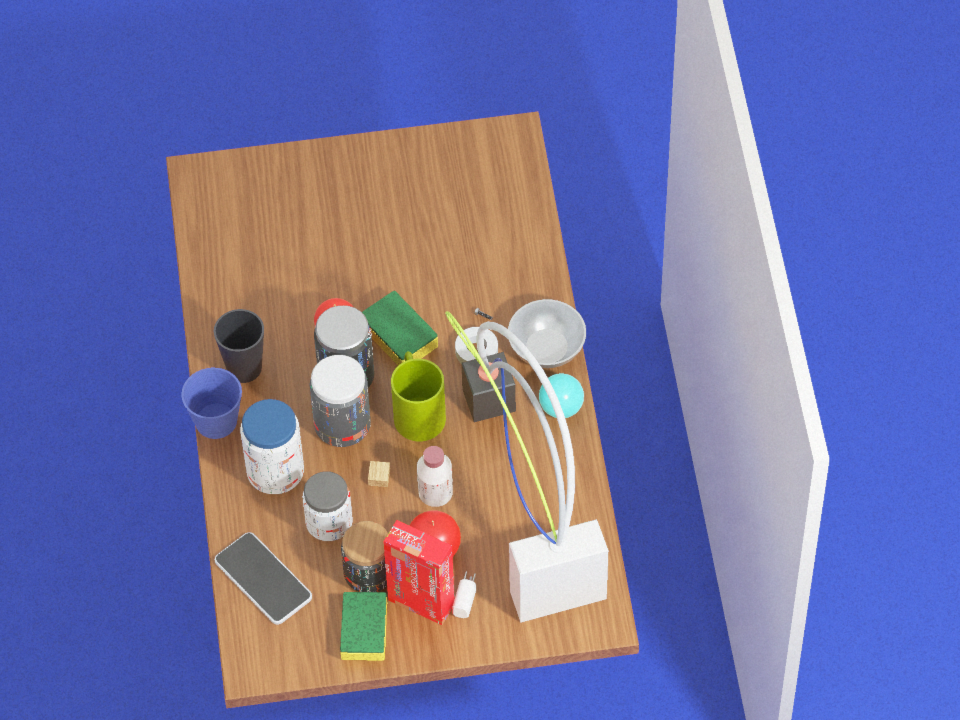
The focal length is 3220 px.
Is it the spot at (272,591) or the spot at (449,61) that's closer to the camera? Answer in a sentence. That would be the spot at (272,591).
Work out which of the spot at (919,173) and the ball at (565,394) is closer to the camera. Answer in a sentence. The ball at (565,394) is closer.
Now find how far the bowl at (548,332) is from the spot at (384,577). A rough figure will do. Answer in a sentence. I get 50 cm.
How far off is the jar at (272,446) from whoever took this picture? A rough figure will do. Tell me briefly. Depth: 462 cm.
